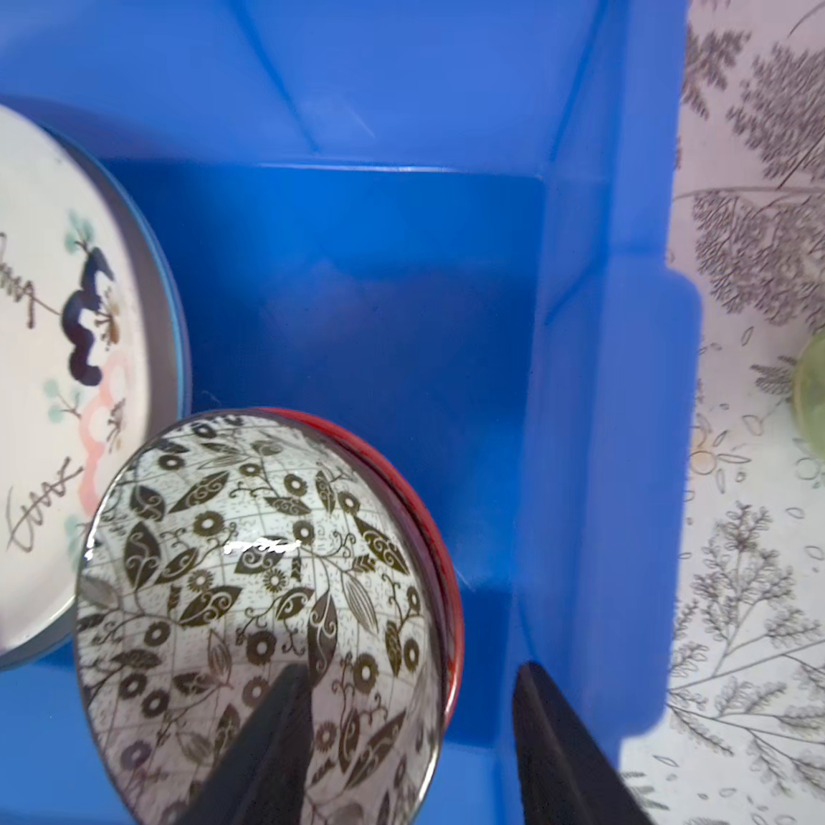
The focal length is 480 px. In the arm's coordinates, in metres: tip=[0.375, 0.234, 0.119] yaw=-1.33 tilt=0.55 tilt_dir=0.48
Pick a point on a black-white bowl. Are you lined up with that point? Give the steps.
Black-white bowl: pixel (253, 567)
Spot straight below the gripper: (414, 666)
Gap right in the picture ≈ -0.067 m
Gap up in the picture ≈ 0.005 m
Picture right, in the arm's axes = (cos(yaw), sin(yaw)) = (cos(-1.33), sin(-1.33)) = (0.238, -0.971)
Picture up, in the arm's axes = (-sin(yaw), cos(yaw)) = (0.971, 0.238)
Move = gap right × picture right + gap up × picture up = -0.067 × (0.238, -0.971) + 0.005 × (0.971, 0.238) = (-0.011, 0.066) m
Goal = tip + move = (0.375, 0.234) + (-0.011, 0.066) = (0.364, 0.300) m
Distance to move = √((-0.011)² + 0.066²) = 0.067 m
Lined up (within 0.02 m)? 0.067 ≥ 0.02, so no
